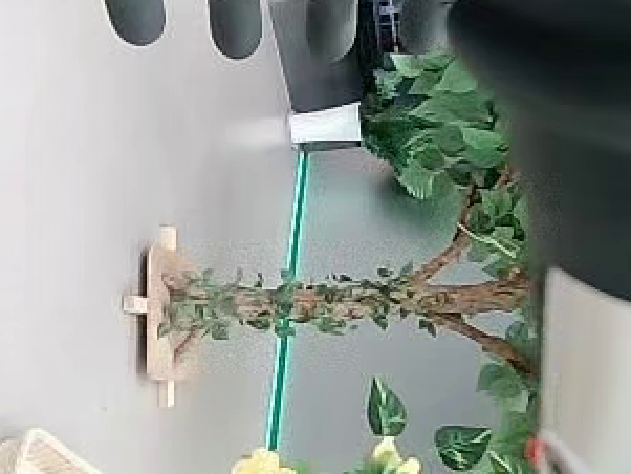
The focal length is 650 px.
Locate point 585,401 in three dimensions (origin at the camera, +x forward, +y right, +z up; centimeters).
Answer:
(7.6, 3.1, -1.9)

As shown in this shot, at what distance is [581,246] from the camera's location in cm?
6.8

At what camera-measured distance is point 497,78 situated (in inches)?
2.64

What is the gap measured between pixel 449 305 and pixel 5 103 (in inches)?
29.90

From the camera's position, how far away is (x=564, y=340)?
0.075 metres

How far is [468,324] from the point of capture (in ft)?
3.536

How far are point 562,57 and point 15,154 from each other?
1040 millimetres

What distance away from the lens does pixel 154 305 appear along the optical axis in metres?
1.145

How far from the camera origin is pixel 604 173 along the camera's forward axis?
62mm

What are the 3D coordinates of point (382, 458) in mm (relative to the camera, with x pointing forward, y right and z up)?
(322, 33, -110)

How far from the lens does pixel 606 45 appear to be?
2.23 inches

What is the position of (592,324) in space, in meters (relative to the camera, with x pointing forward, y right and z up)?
(0.071, 0.030, -0.009)

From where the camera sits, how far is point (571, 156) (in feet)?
0.209

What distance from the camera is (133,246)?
1213 millimetres
